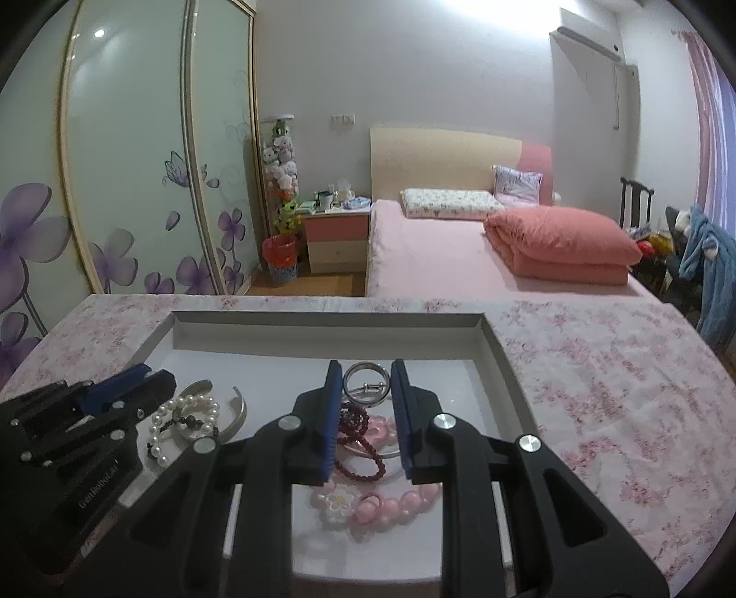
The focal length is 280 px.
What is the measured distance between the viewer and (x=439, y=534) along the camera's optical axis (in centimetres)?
11.4

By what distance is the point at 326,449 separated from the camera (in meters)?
0.071

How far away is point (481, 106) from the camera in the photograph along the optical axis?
1628 millimetres

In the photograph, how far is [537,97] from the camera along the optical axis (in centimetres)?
150.8

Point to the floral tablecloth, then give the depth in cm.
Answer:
[598,368], 20.6 cm

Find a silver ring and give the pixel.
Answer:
(367, 390)

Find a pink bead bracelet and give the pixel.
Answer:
[391, 504]

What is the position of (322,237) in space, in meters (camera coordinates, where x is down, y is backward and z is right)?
(-0.433, -1.892, -0.307)

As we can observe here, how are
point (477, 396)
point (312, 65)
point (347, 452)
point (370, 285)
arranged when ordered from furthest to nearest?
point (312, 65)
point (370, 285)
point (477, 396)
point (347, 452)

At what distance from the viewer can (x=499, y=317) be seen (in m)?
0.293

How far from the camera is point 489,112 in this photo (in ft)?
5.394

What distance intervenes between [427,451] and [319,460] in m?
0.030

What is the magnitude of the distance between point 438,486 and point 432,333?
0.457 feet

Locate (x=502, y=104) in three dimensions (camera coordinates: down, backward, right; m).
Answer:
(-1.496, -1.594, 1.036)

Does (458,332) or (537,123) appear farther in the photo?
(537,123)

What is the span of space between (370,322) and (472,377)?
0.101 metres

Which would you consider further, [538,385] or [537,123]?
[537,123]

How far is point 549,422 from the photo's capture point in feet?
0.557

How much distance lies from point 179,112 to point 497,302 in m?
1.579

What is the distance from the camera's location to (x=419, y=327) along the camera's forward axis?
0.250 metres
